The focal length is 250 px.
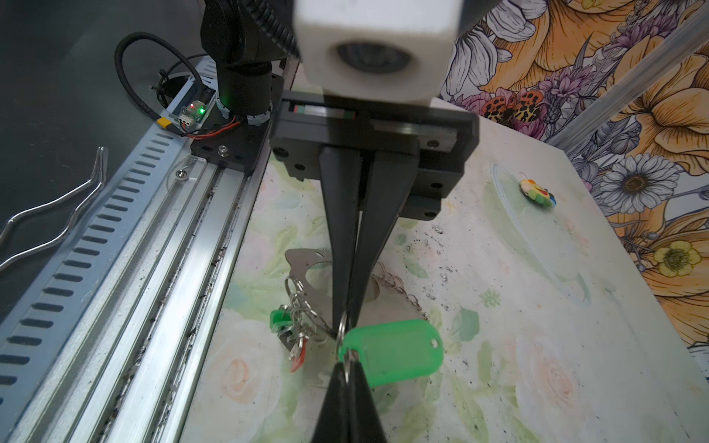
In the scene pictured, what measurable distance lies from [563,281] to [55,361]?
0.584m

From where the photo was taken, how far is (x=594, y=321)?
36.7 centimetres

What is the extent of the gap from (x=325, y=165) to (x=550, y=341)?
1.235 ft

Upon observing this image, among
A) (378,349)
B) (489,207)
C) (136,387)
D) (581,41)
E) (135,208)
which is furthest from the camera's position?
(581,41)

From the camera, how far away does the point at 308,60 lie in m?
0.058

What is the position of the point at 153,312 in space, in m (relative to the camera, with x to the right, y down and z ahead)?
(-0.160, 0.060, 0.204)

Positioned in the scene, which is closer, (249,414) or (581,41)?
(249,414)

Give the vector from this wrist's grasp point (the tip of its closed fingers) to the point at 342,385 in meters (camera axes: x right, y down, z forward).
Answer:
(0.000, -0.008, -0.019)

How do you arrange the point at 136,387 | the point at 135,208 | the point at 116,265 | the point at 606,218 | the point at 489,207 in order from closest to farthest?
the point at 136,387 < the point at 116,265 < the point at 135,208 < the point at 489,207 < the point at 606,218

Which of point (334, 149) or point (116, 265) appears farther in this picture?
point (116, 265)

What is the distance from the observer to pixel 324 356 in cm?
22.3

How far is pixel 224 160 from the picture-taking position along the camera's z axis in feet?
0.932

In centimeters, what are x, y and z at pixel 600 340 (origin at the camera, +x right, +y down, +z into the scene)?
(36.0, 13.9, 35.1)

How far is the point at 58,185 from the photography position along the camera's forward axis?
0.221 m

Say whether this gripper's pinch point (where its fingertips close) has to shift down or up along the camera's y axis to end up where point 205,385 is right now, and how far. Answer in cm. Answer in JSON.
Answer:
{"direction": "down", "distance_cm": 5.7}

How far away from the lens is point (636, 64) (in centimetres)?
55.2

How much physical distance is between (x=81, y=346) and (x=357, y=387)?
22.2cm

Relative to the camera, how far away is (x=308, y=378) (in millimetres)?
211

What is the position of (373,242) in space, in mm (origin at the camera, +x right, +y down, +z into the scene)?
(12, 3, 112)

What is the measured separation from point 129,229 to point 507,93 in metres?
0.778

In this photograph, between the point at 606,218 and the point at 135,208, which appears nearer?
the point at 135,208

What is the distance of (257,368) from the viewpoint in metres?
0.203

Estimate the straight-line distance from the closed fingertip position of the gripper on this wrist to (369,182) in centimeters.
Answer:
7.5

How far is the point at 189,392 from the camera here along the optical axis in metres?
0.184

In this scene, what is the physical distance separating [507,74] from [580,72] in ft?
0.530

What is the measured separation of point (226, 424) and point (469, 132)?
0.236 m

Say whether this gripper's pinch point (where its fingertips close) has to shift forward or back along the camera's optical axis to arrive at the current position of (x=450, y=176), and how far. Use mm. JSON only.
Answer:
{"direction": "forward", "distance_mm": 36}
